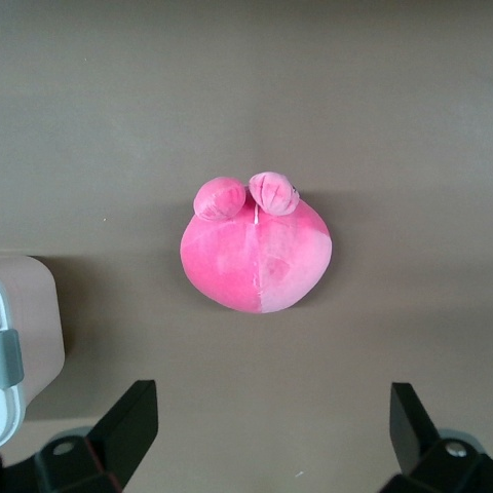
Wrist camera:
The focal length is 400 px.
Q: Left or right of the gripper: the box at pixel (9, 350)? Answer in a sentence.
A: With respect to the fingers, the box is located on the left.
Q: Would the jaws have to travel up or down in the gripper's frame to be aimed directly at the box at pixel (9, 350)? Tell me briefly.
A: Move the gripper down.
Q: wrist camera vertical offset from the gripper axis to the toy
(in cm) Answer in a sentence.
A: To line the gripper up with the toy in its own frame, it must move 3 cm up.
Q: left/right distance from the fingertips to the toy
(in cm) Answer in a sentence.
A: Laterally, the toy lies away from the gripper tips by 4 cm to the left.
